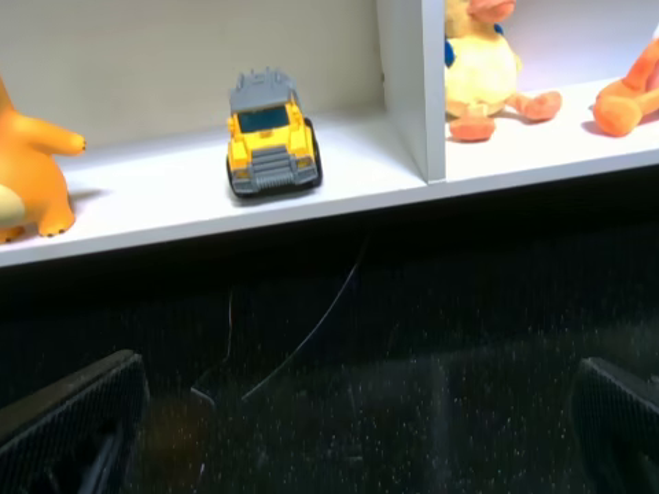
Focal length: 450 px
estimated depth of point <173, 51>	0.420 meters.
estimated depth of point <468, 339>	0.307 meters.
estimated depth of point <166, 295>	0.398 meters.
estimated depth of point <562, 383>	0.266 meters.
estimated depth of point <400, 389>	0.279 meters.
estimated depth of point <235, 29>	0.412 meters.
